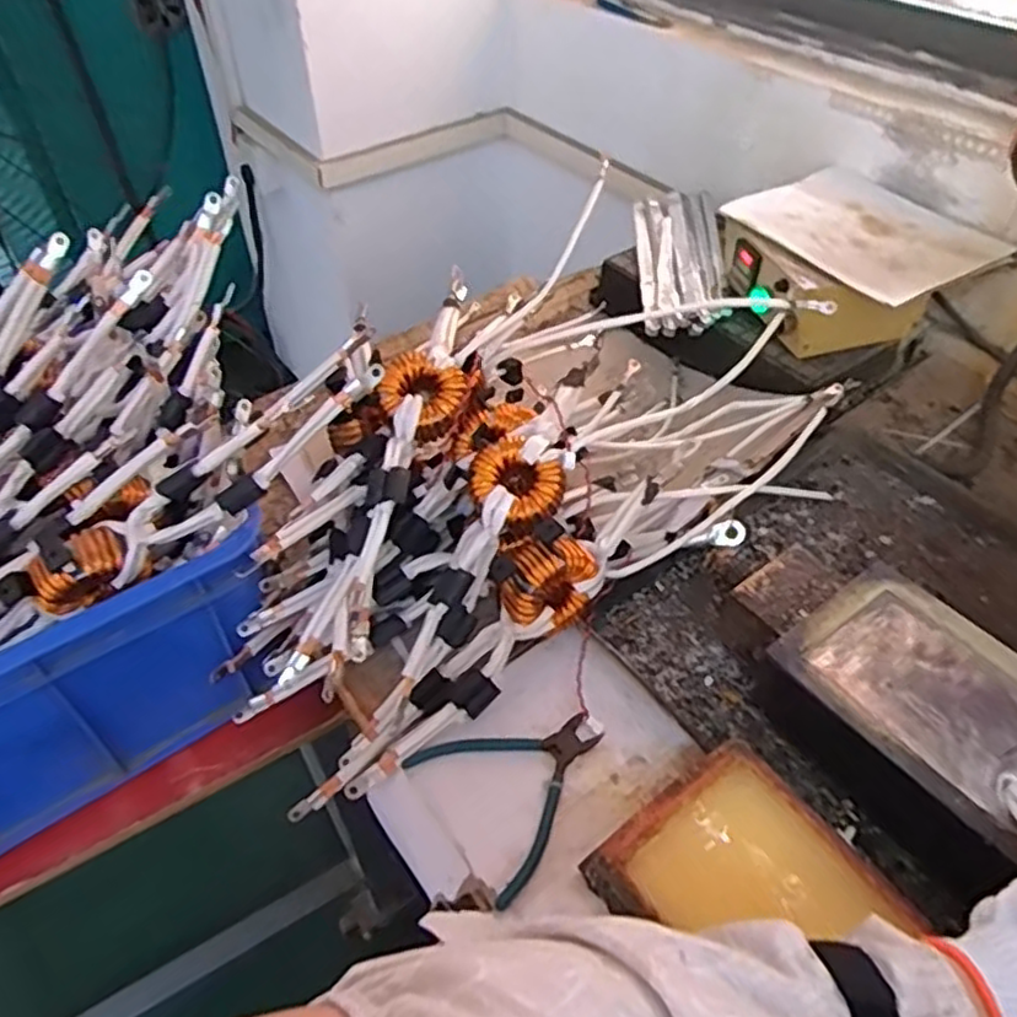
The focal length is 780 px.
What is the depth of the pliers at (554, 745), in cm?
58.8
